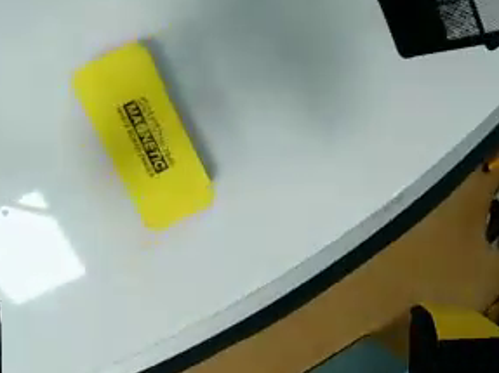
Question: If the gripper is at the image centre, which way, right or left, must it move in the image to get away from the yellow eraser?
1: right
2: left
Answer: 1

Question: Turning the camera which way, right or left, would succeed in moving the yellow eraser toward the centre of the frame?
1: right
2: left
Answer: 2

